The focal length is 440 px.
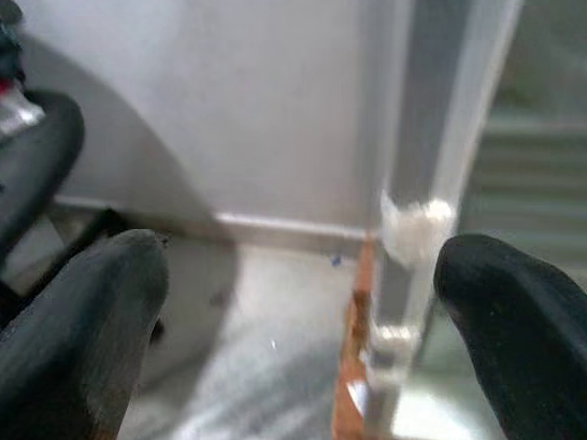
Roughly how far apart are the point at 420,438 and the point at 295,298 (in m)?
0.439

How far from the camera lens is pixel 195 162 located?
85.5cm

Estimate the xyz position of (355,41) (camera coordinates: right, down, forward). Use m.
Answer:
(0.085, -0.248, 0.616)

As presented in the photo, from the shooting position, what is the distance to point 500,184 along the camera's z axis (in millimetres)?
437

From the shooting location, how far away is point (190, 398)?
2.645ft

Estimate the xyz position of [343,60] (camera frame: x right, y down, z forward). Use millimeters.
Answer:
(72, -231, 643)

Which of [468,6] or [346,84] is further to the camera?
[346,84]

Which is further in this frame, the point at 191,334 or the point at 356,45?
the point at 191,334

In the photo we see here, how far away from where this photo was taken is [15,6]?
1.985ft

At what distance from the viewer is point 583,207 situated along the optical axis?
0.411 metres

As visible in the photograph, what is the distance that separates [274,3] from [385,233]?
1.587ft

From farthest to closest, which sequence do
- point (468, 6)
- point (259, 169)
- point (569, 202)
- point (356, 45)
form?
1. point (259, 169)
2. point (356, 45)
3. point (569, 202)
4. point (468, 6)

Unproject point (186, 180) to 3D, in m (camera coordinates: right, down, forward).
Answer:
(-0.222, -0.081, 0.897)

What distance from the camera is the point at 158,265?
0.092m

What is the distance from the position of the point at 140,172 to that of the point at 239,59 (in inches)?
14.21

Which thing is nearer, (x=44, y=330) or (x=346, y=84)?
(x=44, y=330)

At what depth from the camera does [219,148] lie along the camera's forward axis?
0.819 meters

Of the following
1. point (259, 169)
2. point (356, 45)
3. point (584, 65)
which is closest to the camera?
point (584, 65)

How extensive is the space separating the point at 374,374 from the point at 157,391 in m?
0.592

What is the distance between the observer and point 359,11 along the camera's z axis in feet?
1.909

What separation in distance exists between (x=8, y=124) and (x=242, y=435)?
0.618 meters

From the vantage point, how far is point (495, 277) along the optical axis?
0.082 m

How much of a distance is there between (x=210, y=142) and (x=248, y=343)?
0.398 m
